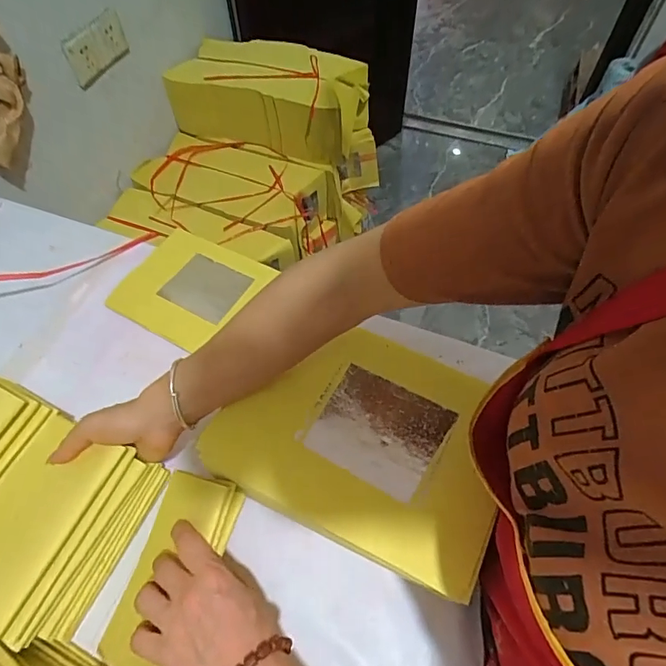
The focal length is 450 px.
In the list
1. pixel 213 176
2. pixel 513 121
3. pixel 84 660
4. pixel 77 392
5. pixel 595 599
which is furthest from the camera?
pixel 513 121

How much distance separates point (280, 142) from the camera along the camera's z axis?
1185mm

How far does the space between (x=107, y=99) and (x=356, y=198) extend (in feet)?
2.55

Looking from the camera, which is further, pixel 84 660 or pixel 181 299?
pixel 181 299

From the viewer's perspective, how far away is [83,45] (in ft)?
3.01

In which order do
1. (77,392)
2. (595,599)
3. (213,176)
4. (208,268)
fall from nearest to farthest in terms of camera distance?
1. (595,599)
2. (77,392)
3. (208,268)
4. (213,176)

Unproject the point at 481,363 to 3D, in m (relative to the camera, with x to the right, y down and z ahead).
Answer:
(0.176, 0.035, 0.549)

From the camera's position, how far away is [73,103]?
124.9 cm

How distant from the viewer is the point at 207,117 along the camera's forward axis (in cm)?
125.4

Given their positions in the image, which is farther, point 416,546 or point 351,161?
point 351,161

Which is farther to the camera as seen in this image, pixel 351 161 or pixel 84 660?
pixel 351 161

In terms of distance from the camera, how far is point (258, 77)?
113.3cm

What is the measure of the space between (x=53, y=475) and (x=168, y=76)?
1136 mm

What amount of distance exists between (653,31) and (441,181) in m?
0.90

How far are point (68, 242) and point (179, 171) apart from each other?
60.1cm

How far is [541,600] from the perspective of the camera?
213 millimetres

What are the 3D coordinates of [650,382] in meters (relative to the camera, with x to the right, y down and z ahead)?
(0.125, 0.019, 0.185)

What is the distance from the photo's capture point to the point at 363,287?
1.060 feet

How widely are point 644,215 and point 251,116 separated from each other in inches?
46.28

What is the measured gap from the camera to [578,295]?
0.25 metres

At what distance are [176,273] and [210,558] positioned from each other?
1.324ft

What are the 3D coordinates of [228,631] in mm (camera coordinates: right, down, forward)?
(-72, 204, 313)

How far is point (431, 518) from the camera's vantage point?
0.35 m
